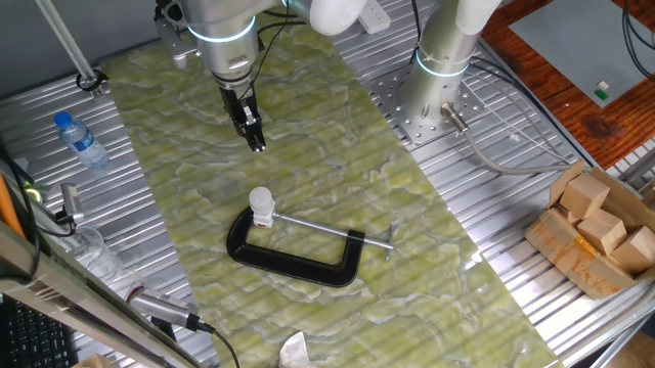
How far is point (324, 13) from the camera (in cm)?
61.7
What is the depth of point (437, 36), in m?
1.001
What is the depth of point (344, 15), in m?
0.640
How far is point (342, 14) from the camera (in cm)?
63.4
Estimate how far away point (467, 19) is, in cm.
92.6
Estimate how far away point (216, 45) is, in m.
0.695
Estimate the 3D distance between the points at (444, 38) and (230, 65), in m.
0.492
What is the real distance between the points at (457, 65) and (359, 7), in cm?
47.6
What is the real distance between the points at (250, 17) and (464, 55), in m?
0.543
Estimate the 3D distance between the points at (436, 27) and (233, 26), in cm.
50.0
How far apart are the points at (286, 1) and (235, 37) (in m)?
0.091
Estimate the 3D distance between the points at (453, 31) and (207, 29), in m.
0.535
